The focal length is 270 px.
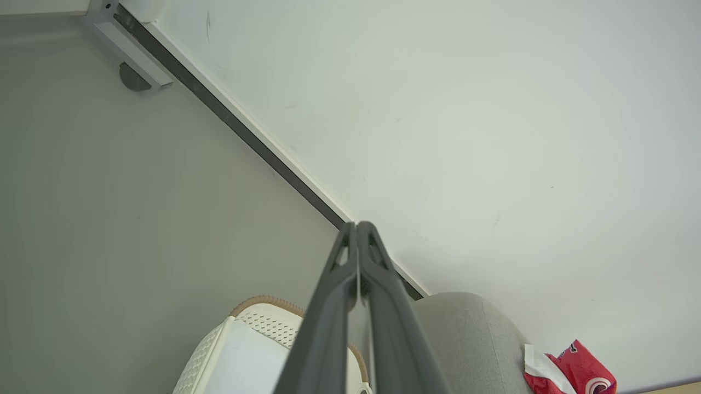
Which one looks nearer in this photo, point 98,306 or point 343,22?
point 98,306

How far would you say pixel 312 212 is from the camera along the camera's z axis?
0.87 meters

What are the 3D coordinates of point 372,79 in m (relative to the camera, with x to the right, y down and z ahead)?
(0.047, -0.313, 0.640)

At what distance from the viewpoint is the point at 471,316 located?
642 millimetres

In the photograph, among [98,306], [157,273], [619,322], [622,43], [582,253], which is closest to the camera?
[98,306]

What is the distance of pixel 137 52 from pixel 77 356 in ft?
1.89

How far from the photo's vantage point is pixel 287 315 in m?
0.46

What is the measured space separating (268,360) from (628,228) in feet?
3.41

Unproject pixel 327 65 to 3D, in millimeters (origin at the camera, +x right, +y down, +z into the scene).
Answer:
(-60, -344, 637)

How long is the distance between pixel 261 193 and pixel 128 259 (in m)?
0.35

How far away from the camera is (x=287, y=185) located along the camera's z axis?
0.83 meters

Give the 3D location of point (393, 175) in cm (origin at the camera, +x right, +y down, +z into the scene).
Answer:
(12.0, -9.7, 78.0)

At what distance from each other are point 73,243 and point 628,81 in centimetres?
109.9

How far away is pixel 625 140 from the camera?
63.4cm

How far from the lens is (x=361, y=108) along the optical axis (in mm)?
683

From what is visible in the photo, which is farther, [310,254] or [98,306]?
[310,254]

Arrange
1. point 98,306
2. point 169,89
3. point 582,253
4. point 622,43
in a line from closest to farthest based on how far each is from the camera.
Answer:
point 98,306 < point 622,43 < point 169,89 < point 582,253

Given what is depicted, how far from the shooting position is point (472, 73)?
1.977 feet

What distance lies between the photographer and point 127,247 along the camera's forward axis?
1.426 feet

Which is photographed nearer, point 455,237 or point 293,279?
point 293,279

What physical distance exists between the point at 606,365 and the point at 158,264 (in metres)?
1.77

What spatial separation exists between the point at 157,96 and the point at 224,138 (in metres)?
0.17

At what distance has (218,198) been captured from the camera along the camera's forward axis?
0.62 metres
